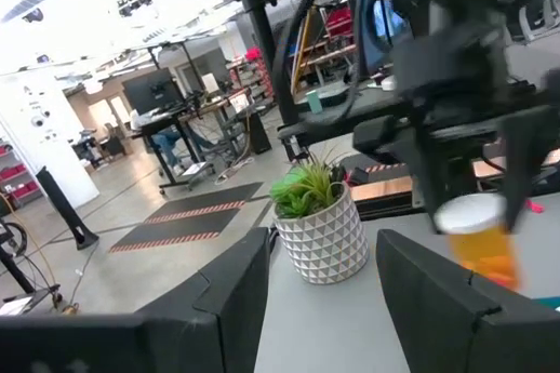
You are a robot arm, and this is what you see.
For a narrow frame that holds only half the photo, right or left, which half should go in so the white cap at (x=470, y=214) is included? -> right
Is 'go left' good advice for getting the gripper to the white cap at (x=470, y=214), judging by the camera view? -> no
